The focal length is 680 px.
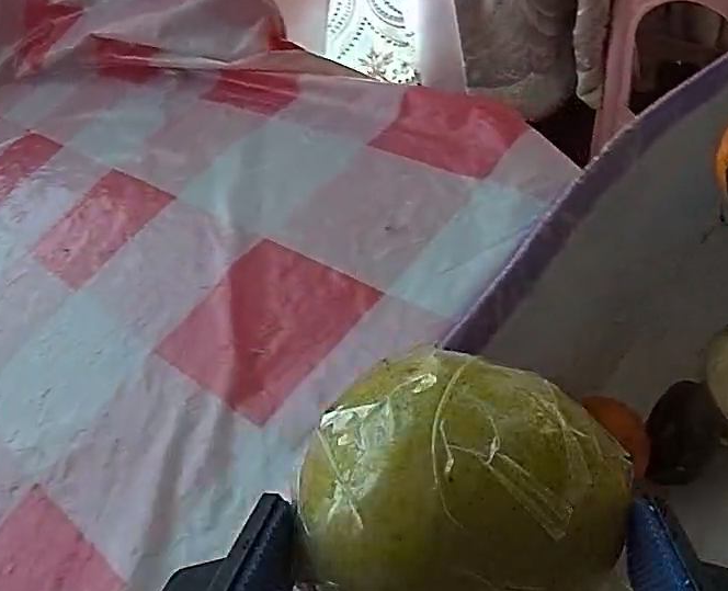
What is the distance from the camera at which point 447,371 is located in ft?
0.377

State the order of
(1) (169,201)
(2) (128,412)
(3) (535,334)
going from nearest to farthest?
(2) (128,412), (3) (535,334), (1) (169,201)

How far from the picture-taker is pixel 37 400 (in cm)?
21.1

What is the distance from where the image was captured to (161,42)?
0.321 m

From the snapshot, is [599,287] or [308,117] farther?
[308,117]

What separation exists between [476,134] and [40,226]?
19.5cm

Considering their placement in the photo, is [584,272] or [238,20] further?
[238,20]

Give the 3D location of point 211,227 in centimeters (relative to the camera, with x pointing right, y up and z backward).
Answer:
(-5.7, 2.5, -24.7)

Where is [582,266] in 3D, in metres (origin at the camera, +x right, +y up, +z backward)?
(0.077, 0.011, -0.231)

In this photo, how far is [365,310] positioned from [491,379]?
0.305ft

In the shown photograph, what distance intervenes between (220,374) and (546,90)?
42.75 inches

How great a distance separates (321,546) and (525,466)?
0.036m

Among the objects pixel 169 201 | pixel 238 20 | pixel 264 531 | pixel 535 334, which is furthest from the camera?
pixel 238 20

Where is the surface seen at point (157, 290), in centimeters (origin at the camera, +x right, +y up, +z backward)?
(-7.3, 0.3, -23.2)

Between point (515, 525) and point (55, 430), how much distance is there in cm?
16.2

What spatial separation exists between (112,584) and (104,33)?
29.6cm

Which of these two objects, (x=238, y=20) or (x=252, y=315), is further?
(x=238, y=20)

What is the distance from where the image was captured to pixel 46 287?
25.1 cm

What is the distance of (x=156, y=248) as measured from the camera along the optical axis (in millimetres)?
248

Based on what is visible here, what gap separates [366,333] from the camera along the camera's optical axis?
0.644 feet

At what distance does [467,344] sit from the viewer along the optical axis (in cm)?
18.6

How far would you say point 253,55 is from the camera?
30.5 cm

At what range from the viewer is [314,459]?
0.378 feet
